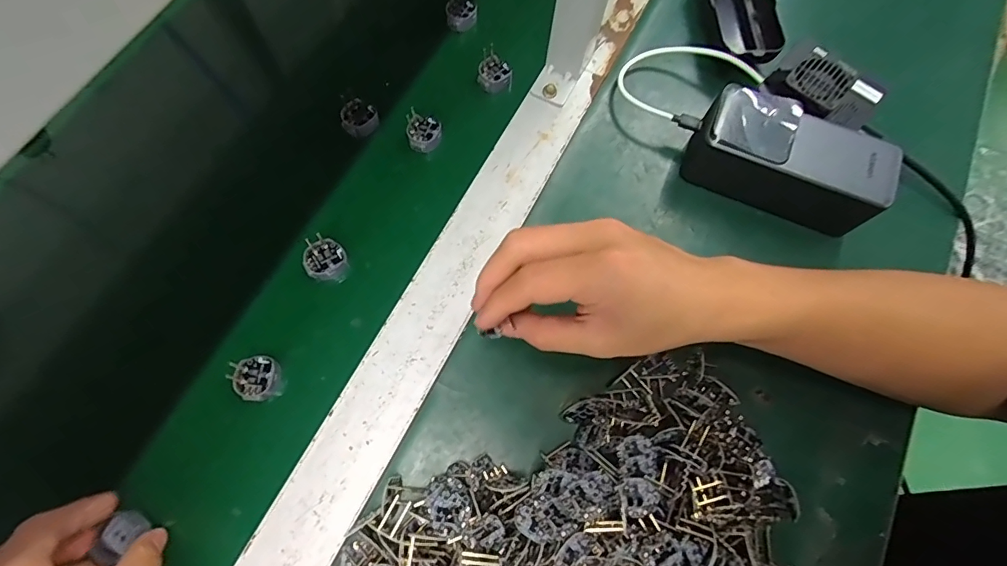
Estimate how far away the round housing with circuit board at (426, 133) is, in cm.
38.5
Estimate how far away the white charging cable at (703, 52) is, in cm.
39.4
